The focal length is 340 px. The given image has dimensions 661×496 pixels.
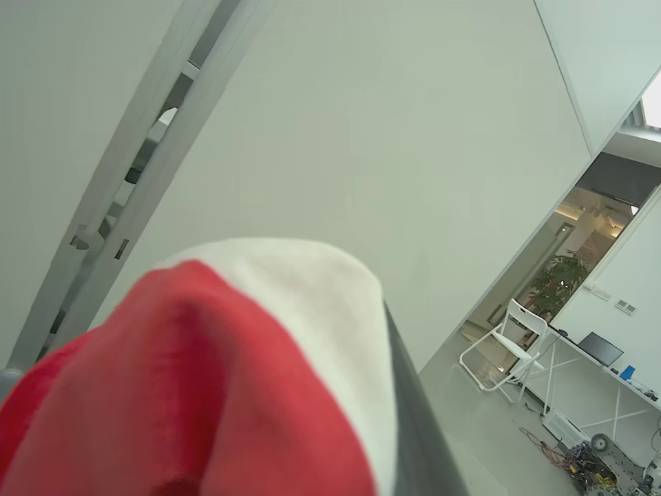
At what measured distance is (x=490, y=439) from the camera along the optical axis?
88.20 inches

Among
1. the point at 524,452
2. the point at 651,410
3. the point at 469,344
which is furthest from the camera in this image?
the point at 469,344

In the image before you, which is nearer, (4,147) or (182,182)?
(4,147)

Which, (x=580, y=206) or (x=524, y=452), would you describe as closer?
(x=524, y=452)

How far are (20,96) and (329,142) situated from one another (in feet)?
1.335

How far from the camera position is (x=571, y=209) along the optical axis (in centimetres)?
381.1

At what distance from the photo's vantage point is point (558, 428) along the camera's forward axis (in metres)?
2.849

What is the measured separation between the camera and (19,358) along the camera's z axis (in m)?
0.517

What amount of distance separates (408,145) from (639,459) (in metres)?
3.632

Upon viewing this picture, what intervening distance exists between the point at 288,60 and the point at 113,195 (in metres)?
0.314

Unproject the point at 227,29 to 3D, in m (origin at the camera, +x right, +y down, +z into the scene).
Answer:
(-0.133, -0.282, 0.432)

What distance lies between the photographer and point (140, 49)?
40.7 centimetres

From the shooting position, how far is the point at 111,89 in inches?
16.30

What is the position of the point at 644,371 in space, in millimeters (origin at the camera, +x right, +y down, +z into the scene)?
(2726, 1073, 2780)

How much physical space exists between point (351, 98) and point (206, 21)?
0.236 metres

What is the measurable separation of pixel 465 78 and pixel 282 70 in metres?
0.364

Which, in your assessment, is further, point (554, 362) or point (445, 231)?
point (554, 362)

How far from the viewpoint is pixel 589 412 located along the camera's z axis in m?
2.934

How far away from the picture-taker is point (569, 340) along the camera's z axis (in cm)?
311.3

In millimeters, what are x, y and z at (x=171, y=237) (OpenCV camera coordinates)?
(-253, -17, 541)

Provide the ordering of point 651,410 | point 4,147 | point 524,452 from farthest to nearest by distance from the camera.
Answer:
1. point 651,410
2. point 524,452
3. point 4,147

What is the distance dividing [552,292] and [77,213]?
14.218 feet

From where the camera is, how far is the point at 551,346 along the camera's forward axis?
3.327 metres
